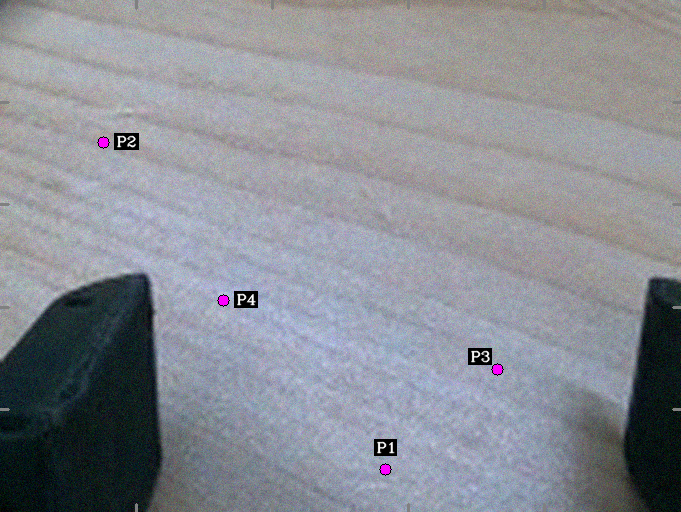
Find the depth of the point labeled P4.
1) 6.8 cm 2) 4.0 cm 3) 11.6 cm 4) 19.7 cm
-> 3
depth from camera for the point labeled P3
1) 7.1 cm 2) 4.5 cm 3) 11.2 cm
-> 3
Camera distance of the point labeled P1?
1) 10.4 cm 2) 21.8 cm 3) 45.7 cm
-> 1
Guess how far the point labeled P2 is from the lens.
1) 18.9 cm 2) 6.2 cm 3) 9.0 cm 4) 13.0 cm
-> 4
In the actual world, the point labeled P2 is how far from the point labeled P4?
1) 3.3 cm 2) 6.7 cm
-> 1
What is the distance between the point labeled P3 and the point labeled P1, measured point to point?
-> 2.0 cm
